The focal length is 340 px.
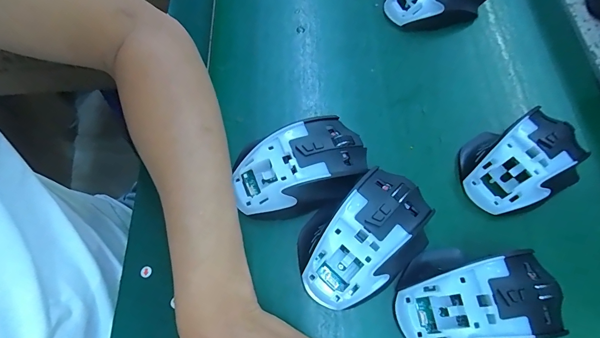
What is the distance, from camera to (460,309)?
0.227 m

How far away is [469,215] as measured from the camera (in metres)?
0.287

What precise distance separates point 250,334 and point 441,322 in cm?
13.5

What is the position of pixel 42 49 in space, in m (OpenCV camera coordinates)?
(-0.175, -0.081, 0.229)

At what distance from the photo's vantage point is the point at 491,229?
11.27 inches

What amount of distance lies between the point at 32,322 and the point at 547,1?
0.596m

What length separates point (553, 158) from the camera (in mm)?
270

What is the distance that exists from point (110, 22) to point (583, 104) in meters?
0.439

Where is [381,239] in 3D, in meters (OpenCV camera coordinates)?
(0.058, 0.050, 0.238)

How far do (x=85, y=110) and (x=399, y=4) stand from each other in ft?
3.604

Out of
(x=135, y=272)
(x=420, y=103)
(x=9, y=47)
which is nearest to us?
(x=9, y=47)

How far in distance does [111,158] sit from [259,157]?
105.9cm

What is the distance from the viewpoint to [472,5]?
363 mm

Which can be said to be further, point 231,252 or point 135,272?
point 135,272

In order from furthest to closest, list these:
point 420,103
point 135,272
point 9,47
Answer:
point 420,103, point 135,272, point 9,47

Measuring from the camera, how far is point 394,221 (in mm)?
245

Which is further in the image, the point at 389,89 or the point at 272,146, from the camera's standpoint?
the point at 389,89

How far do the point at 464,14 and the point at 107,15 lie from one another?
0.346 m

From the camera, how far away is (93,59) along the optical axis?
0.249 metres

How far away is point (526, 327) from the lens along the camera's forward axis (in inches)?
8.67

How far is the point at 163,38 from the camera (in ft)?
0.867

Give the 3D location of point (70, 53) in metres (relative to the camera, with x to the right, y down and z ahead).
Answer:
(-0.163, -0.082, 0.238)

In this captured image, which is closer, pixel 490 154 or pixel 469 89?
pixel 490 154
